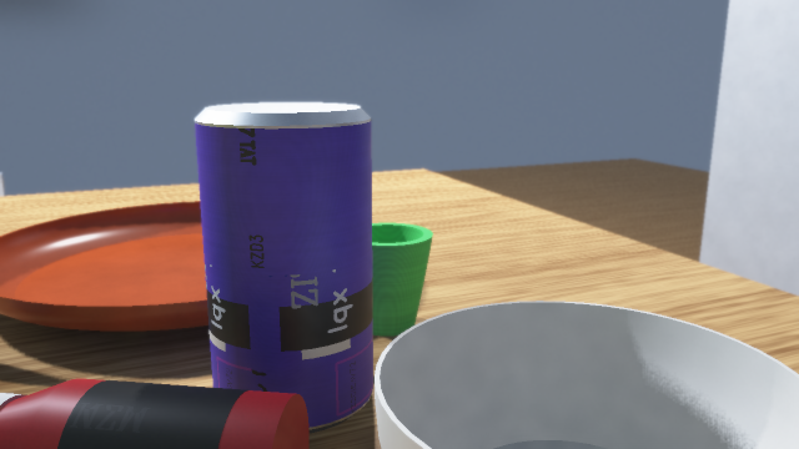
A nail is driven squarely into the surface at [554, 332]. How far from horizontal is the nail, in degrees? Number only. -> 5
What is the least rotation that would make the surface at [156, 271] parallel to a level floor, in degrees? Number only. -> 0
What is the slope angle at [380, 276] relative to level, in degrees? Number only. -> 80
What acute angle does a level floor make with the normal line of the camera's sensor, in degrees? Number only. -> 14
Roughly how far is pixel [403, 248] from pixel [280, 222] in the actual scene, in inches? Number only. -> 4
